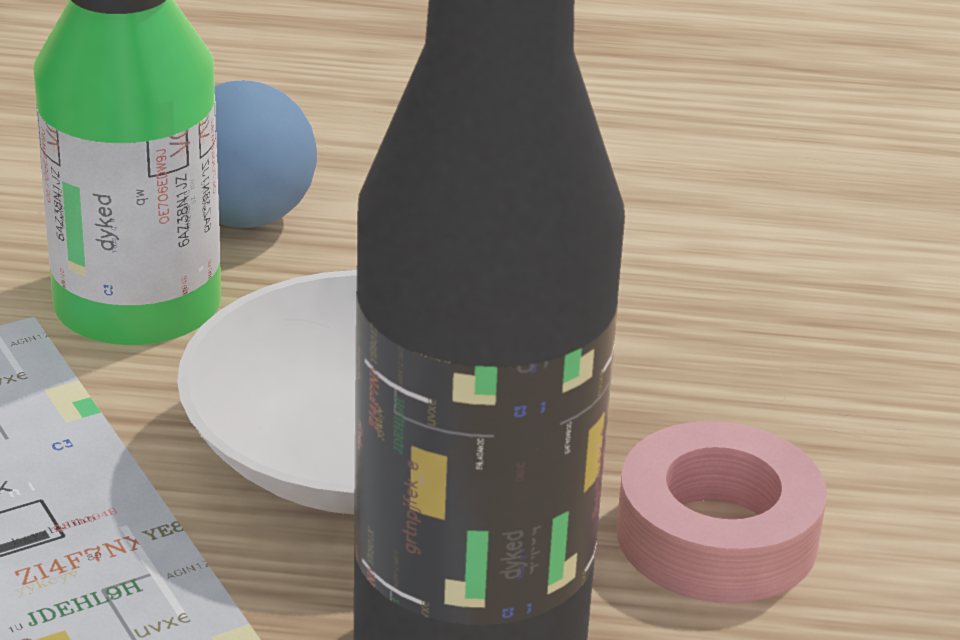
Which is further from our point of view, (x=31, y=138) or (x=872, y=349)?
(x=31, y=138)

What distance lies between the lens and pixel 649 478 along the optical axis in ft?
1.984

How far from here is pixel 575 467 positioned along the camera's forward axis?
1.662 feet

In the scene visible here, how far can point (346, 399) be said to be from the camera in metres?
0.655

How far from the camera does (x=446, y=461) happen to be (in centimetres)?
49.5

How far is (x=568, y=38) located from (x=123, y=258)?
242 millimetres

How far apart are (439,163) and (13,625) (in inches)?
7.63

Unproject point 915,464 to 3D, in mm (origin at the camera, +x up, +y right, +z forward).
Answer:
(-43, 128, 646)

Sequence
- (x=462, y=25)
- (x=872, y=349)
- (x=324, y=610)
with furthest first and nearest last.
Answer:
1. (x=872, y=349)
2. (x=324, y=610)
3. (x=462, y=25)

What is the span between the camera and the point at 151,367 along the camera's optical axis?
2.203 feet

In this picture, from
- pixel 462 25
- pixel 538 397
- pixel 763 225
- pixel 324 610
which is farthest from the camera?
pixel 763 225

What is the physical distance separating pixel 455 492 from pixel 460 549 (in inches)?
0.65

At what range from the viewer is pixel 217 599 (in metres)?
0.585

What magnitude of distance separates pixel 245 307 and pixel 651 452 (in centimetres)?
13.0

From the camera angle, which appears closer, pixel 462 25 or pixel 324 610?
pixel 462 25

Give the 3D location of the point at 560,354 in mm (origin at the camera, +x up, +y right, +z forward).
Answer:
(-8, 18, 483)

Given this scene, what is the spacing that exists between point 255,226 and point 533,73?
0.288m

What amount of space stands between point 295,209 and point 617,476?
0.576 ft

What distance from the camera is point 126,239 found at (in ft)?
2.162

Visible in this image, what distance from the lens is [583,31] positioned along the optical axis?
87.2 cm

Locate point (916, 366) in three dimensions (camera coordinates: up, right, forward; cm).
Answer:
(-1.5, 13.7, 68.8)

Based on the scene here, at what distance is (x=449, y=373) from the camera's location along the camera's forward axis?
1.580 ft
